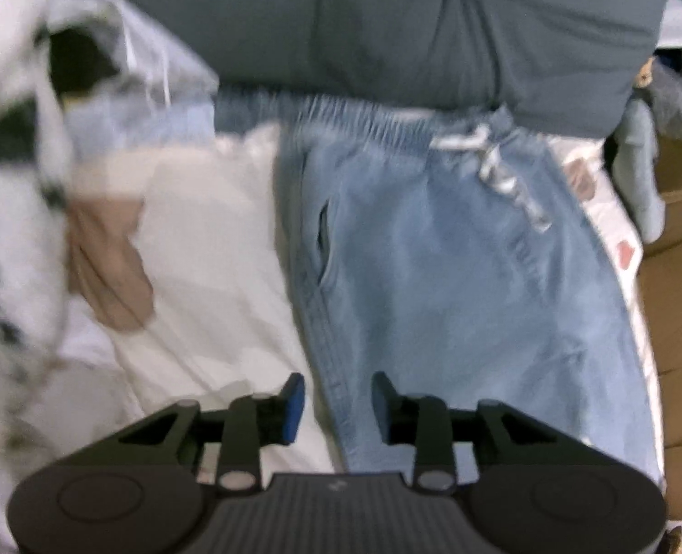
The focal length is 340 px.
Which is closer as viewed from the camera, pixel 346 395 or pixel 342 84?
pixel 346 395

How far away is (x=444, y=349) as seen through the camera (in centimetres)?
27.2

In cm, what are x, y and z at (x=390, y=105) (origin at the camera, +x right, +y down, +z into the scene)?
(5.5, -19.1, 34.2)

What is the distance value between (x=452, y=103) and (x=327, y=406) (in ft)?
1.194

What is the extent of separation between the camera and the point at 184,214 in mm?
221

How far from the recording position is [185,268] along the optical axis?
8.35 inches

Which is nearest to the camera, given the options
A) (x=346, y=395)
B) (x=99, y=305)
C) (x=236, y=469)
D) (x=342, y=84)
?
(x=236, y=469)

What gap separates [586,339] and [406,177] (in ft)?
1.070

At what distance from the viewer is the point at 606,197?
0.456 metres

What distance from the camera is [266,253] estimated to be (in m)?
0.251

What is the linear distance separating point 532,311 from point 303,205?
0.257 metres

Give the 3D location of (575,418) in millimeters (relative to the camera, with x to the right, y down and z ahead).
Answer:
(265, 156, 291)

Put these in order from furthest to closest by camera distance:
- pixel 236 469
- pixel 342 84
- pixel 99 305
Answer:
pixel 342 84
pixel 99 305
pixel 236 469

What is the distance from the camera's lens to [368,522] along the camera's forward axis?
4.7cm

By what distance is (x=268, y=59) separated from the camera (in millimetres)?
241

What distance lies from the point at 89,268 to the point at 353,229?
19.5cm

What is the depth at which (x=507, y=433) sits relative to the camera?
0.073 meters

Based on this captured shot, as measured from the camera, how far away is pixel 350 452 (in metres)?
0.223

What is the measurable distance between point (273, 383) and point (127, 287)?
11.8cm

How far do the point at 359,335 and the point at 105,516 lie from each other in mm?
216

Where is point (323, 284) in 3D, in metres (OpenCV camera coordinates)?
(-0.013, 0.005, 0.247)

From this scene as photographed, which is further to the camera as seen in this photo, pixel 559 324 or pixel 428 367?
pixel 559 324

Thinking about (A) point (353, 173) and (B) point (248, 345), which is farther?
(A) point (353, 173)
